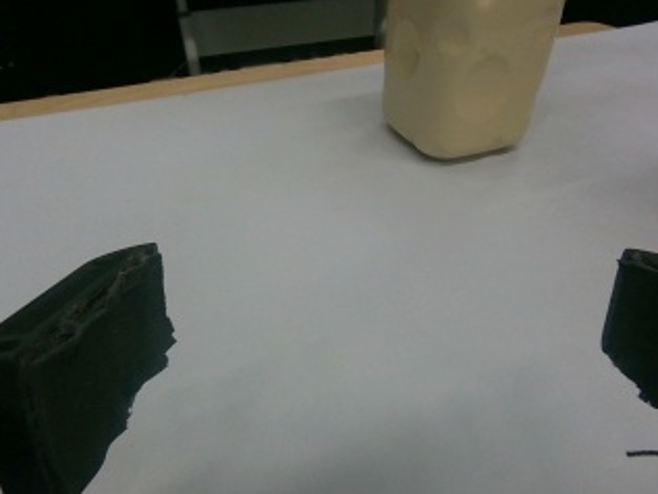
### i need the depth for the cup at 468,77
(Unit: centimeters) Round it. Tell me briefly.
The range from the camera to the cup at 468,77 is 25 cm.

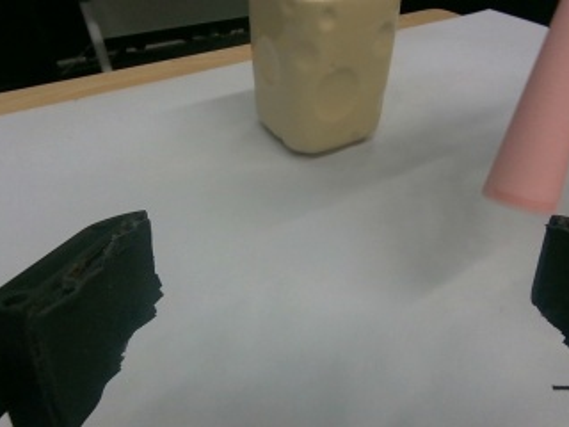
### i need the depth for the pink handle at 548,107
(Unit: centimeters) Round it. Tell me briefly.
The range from the camera to the pink handle at 548,107 is 15 cm.

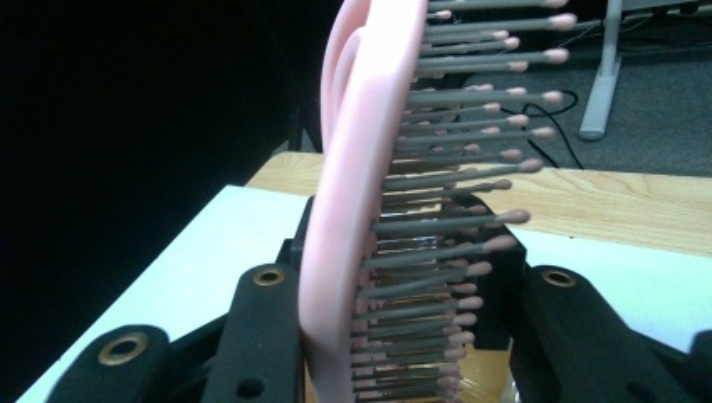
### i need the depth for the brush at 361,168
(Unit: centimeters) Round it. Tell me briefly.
The range from the camera to the brush at 361,168 is 6 cm.

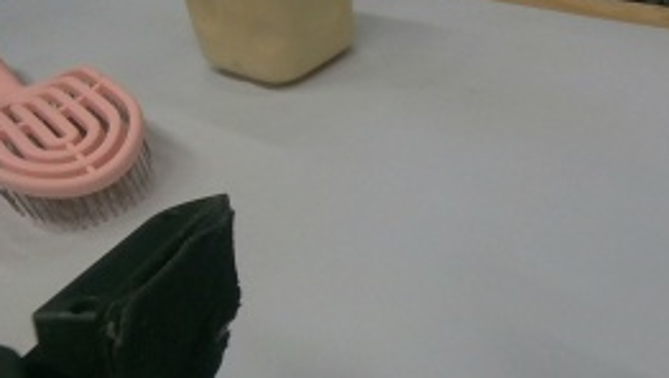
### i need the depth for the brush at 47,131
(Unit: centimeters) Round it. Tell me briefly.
The range from the camera to the brush at 47,131 is 27 cm.

